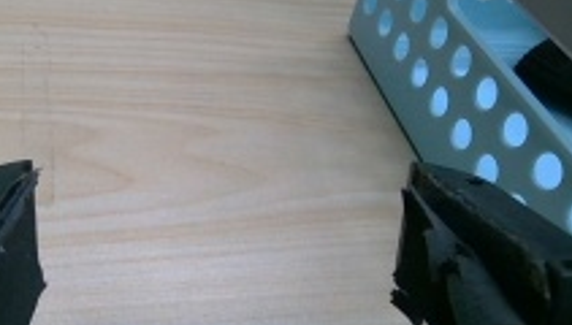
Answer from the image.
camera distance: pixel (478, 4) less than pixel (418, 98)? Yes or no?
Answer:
No
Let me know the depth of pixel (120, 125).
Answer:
190 mm
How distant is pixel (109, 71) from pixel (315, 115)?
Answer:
77 mm
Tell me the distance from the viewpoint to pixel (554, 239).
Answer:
82 mm
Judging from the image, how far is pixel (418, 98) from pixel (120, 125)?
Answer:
101 mm
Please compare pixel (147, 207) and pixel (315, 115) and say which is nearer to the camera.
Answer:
Pixel (147, 207)
